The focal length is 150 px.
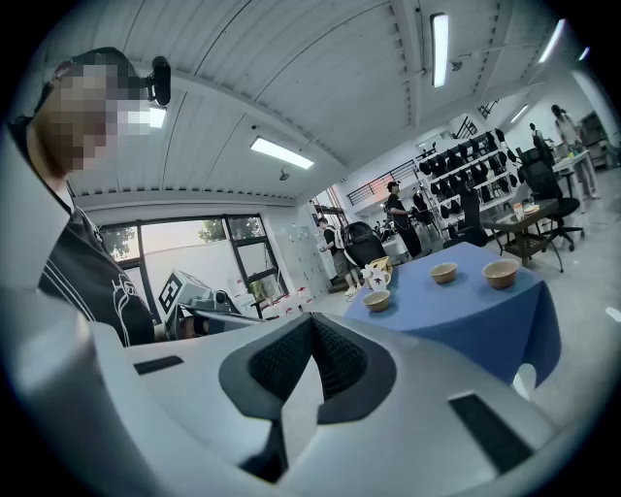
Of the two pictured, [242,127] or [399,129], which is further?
[399,129]

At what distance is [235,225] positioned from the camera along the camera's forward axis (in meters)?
3.206

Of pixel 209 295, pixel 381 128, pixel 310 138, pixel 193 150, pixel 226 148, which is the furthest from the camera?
pixel 381 128

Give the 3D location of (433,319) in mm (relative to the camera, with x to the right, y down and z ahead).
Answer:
(343, 217, 322)

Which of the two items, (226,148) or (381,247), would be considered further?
(226,148)

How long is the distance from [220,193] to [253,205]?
0.923m

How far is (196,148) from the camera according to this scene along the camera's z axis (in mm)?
1455

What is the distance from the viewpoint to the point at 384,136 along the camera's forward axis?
2.739 m

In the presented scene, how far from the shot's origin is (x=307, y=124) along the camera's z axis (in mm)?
1920

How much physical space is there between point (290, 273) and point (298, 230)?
41.53 inches

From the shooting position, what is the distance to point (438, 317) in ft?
1.037

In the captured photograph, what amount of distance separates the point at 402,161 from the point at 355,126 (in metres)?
5.896

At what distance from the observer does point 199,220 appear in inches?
101.89

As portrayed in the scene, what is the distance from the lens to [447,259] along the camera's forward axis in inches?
24.52

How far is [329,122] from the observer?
79.34 inches

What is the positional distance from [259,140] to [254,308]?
2.392 meters

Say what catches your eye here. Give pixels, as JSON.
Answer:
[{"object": "bowls", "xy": [376, 302]}]

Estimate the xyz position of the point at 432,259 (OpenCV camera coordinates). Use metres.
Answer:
(0.718, 0.093, 0.742)
